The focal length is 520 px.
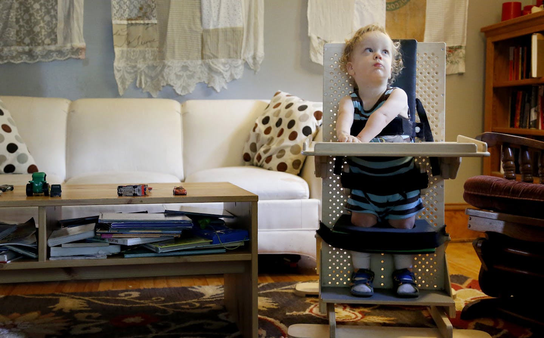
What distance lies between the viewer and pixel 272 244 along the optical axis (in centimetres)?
230

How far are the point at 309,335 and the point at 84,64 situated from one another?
2172 mm

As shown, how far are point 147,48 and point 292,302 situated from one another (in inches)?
70.3

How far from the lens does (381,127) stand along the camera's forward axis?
1.54 meters

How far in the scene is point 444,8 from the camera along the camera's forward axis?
321 cm

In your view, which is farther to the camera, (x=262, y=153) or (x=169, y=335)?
(x=262, y=153)

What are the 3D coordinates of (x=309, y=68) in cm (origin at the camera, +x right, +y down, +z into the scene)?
(23, -62, 318)

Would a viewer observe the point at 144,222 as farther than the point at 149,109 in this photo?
No

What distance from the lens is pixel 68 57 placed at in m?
2.94

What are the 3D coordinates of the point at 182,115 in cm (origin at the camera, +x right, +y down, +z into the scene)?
(-51, -30, 292)

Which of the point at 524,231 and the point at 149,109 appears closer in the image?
the point at 524,231

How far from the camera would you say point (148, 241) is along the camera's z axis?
1476 millimetres

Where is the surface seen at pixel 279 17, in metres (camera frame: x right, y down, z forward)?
(0.04, -0.92, 3.13)

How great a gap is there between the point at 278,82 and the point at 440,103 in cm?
157

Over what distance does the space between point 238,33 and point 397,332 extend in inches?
81.7

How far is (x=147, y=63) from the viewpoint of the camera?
2990 millimetres

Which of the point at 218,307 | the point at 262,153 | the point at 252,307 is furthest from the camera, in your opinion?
the point at 262,153

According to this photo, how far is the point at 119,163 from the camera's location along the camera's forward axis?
2725 millimetres

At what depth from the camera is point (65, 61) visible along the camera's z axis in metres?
2.95

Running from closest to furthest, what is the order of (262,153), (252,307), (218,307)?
(252,307) → (218,307) → (262,153)

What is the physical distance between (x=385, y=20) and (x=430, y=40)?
0.31m

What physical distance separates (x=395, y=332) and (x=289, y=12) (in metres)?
2.16

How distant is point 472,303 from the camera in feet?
5.83
